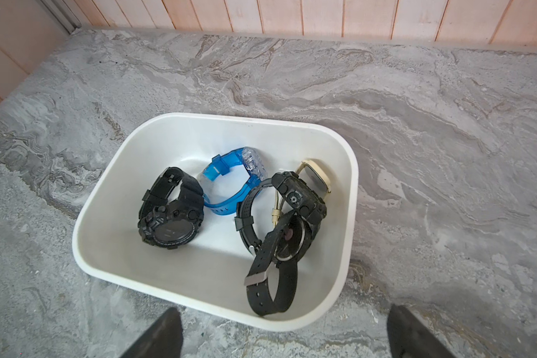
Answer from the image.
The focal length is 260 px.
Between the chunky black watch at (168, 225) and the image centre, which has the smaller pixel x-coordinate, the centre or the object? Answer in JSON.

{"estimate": "the object"}

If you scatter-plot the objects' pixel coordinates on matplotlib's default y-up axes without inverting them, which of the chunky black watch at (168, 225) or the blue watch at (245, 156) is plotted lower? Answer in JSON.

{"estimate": "the blue watch"}

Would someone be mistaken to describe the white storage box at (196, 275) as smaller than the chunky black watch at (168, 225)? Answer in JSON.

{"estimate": "yes"}

